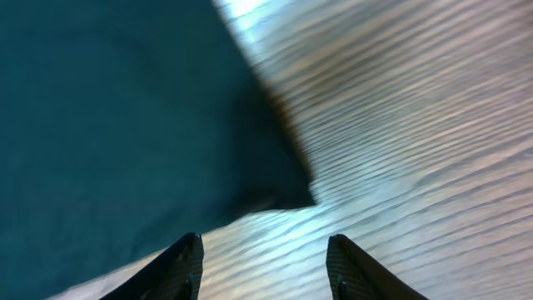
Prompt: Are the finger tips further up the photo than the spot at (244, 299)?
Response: yes

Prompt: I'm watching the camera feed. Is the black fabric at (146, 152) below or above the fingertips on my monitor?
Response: above

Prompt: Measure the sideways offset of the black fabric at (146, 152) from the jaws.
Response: left: 6.7 centimetres

